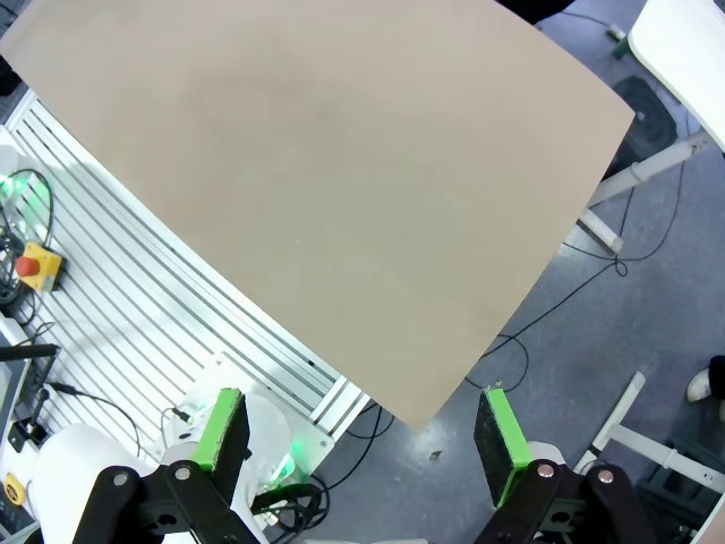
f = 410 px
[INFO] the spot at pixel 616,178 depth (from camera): 3 feet
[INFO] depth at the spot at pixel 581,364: 4 feet
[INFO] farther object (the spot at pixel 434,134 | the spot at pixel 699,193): the spot at pixel 699,193
